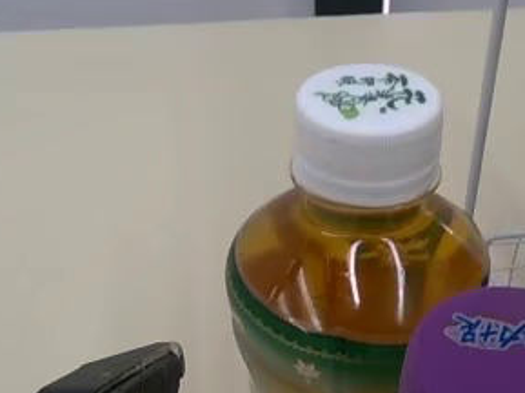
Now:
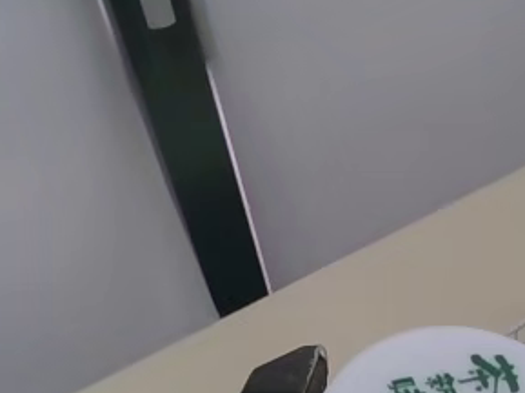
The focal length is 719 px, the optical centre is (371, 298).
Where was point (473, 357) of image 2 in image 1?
moved
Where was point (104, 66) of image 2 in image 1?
out of view
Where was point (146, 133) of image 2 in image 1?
out of view
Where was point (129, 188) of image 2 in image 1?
out of view
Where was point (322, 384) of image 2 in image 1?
on the gripper
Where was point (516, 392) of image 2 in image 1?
moved
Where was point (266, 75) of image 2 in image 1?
out of view
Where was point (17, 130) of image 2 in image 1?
out of view
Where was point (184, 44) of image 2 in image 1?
out of view
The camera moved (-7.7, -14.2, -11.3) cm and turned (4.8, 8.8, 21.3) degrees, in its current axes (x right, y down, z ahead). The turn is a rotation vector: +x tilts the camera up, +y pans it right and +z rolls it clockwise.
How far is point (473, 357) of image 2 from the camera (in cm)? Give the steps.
Same point in image 1: it moved, so can't triangulate
Depth by eye ≈ 8.3 cm
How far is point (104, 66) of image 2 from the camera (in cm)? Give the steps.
Same point in image 1: out of view, so can't triangulate
Depth by eye ≈ 61.4 cm
